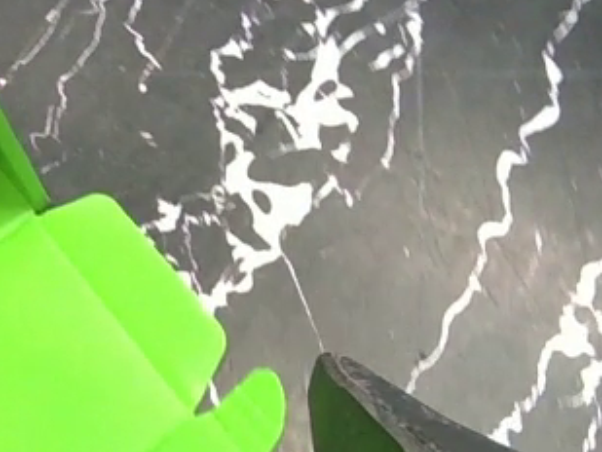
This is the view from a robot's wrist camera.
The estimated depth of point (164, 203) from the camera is 10.1 in.
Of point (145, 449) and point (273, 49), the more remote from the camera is point (273, 49).
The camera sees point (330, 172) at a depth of 10.4 in.
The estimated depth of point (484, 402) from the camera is 9.4 in.
